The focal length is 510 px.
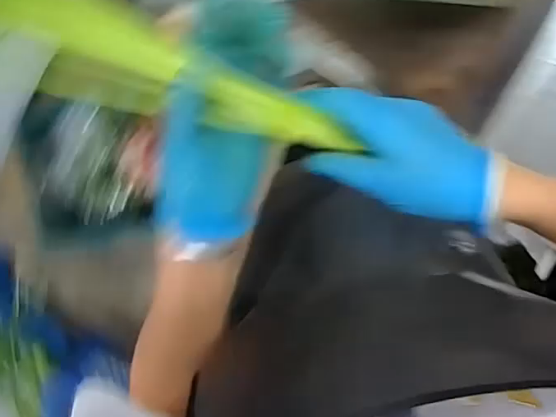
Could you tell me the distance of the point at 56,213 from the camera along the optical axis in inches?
58.62

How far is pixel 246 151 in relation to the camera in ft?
1.089

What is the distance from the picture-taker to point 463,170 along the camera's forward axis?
298 millimetres

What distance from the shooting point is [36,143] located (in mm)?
1403

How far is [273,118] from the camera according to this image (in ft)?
1.073

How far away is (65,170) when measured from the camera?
139.5 cm

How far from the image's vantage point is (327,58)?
97.4cm
